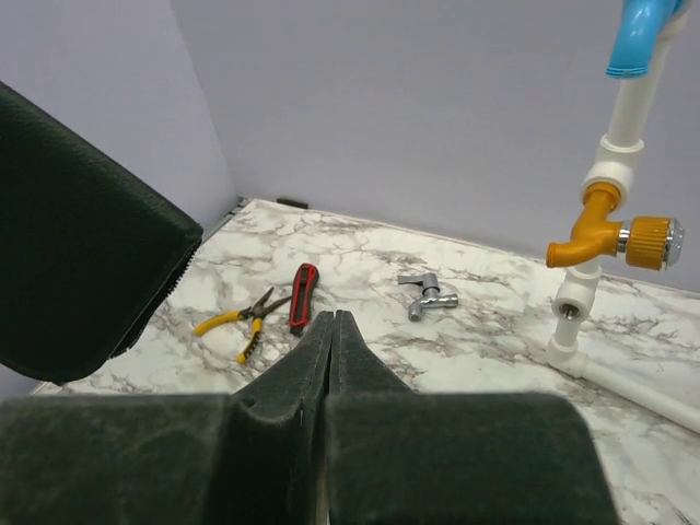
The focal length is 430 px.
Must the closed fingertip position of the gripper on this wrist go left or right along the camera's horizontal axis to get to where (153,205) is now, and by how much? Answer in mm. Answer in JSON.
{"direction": "left", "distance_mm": 59}

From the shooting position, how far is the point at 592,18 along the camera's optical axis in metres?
0.50

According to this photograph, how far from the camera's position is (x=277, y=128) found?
0.83 meters

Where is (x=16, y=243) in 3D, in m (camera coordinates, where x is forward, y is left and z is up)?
(0.139, 0.110, 0.007)

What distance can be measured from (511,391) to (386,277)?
27.7 cm

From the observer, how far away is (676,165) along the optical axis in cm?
56.2

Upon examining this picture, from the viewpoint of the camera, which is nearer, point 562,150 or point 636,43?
point 636,43

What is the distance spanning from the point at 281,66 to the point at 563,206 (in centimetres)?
52.4

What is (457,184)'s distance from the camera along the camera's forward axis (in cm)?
73.2

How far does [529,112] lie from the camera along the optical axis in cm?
60.4

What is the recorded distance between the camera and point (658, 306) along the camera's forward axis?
2.086 feet

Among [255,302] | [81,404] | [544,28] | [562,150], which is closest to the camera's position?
[81,404]

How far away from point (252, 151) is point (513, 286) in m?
0.59

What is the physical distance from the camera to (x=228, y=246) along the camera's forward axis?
85.5cm

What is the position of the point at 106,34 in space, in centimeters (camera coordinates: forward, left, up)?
(66.0, 38.3, 35.8)

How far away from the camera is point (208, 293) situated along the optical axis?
759mm

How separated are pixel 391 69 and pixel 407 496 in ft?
2.31

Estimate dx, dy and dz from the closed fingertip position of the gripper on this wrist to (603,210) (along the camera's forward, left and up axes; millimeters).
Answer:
(198, -210, 64)

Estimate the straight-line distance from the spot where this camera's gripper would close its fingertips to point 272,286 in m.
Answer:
0.62

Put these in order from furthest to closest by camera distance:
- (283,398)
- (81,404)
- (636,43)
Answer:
(636,43)
(283,398)
(81,404)

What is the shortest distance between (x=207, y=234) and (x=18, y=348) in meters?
0.80

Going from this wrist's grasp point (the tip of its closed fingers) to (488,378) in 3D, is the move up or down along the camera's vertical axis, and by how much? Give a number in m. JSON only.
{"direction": "down", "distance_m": 0.134}

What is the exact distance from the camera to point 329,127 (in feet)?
2.55

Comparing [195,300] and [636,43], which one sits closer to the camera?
[636,43]

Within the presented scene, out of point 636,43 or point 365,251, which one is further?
point 365,251

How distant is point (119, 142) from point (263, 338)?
16.24 inches

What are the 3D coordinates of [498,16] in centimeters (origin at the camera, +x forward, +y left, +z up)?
(54.6, -18.7, 31.8)
